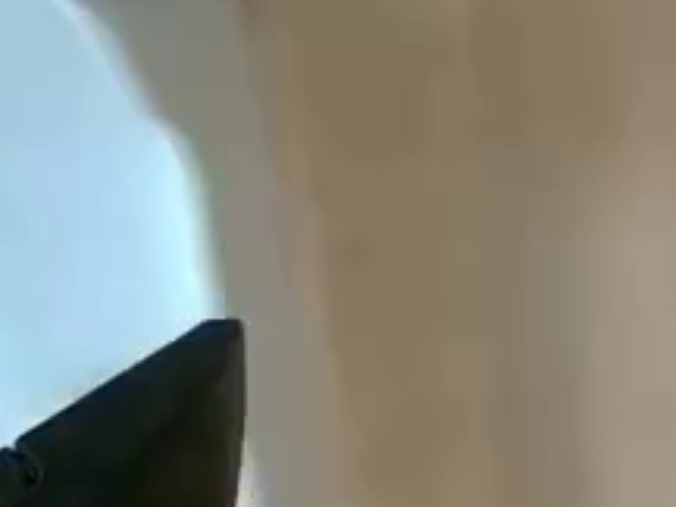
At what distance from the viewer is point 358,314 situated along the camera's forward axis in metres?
0.28

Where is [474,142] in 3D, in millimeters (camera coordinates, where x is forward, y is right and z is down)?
(251, 34, -28)

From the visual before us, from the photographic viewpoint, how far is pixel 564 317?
265mm

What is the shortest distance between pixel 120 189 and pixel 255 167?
4.0 centimetres

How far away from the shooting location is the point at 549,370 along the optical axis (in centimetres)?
27.3

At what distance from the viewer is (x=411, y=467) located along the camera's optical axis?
0.979ft

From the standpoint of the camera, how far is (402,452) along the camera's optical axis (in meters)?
0.30

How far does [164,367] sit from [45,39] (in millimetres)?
197

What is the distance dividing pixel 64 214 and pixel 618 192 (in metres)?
0.15

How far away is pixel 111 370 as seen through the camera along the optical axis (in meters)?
0.31

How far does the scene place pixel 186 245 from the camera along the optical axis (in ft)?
0.94

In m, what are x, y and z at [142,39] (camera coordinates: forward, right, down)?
(0.263, -0.050, -0.056)

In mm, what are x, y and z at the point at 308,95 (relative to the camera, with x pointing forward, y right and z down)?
(257, -7, -40)

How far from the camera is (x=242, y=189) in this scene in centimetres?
27.4

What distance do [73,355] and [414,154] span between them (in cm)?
12.5

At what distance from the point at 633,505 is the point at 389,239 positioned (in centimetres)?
10.3

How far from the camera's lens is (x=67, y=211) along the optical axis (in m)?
0.29

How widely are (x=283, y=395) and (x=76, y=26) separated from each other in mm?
119
